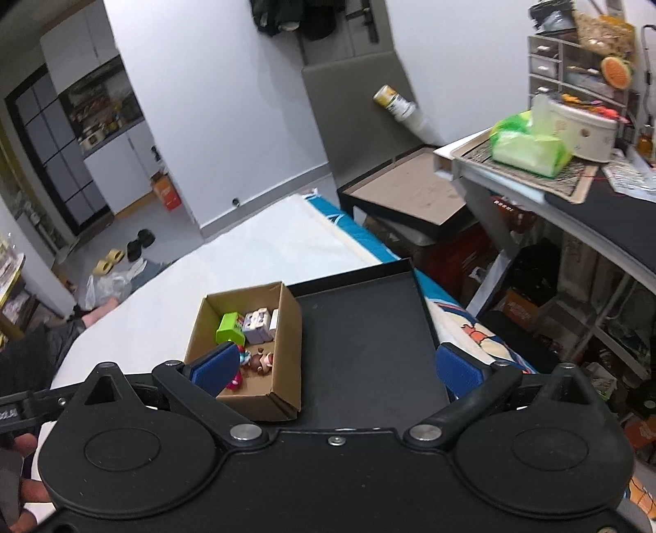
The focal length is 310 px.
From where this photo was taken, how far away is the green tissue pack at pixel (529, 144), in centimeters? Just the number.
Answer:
30.2
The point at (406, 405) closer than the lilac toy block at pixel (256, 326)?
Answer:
Yep.
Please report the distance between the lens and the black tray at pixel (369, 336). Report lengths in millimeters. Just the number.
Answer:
481
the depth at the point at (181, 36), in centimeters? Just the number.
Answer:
102.3
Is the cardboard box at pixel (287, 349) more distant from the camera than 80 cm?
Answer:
Nope.
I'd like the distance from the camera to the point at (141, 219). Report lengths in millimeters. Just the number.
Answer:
2203
